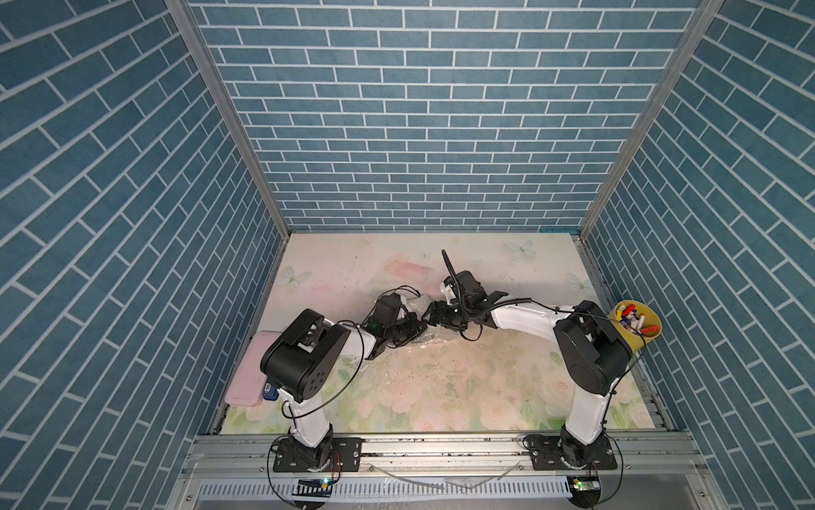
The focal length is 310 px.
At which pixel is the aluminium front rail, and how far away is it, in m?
(209, 454), 0.761 m
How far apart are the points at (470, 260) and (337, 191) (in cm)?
54.6
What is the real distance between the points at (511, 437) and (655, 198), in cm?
77.1
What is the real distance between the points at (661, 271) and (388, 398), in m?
0.828
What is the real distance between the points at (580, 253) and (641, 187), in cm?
32.0
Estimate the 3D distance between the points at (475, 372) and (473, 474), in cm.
24.0
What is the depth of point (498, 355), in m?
0.922
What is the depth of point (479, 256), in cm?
116.2
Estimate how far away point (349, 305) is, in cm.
102.5
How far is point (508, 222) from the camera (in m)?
1.243
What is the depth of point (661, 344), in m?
0.869
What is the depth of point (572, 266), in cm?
114.8
